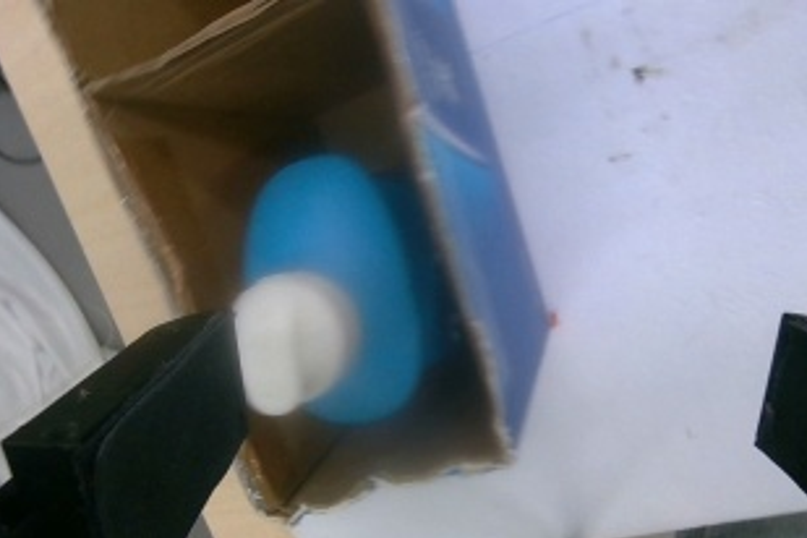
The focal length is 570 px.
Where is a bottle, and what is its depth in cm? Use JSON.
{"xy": [340, 319], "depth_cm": 15.7}
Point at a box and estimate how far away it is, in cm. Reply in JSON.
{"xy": [233, 84], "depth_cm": 20.8}
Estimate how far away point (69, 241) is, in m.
1.187
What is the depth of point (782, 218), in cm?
28.5
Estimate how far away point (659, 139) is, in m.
0.289
